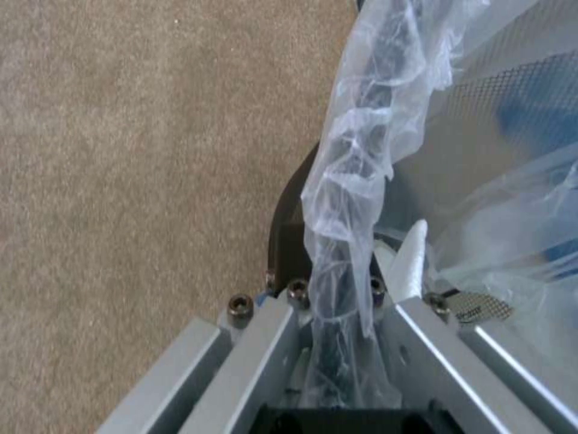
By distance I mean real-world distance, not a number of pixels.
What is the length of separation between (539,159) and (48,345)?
487 millimetres

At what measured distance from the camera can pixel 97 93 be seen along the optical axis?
1.265 feet

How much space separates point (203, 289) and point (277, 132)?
193 millimetres

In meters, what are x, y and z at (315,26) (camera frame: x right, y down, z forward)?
(0.044, -0.234, 0.471)

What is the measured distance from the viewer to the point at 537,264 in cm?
21.4

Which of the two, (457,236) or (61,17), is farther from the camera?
(61,17)

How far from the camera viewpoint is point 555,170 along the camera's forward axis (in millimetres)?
200

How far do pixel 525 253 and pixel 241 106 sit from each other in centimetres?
34.9

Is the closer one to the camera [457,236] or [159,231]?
[457,236]

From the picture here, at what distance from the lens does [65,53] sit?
1.267 feet

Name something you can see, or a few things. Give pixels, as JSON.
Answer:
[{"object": "crinkly clear liner", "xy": [355, 181]}]

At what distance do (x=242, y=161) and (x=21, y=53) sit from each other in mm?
301

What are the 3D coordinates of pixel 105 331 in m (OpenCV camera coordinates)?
(-0.215, 0.100, 0.342)

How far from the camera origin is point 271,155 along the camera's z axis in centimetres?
41.9

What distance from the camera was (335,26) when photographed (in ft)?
1.570

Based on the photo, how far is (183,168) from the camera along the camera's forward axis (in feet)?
1.286

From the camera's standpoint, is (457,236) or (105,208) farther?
(105,208)

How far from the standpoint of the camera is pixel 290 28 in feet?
1.513
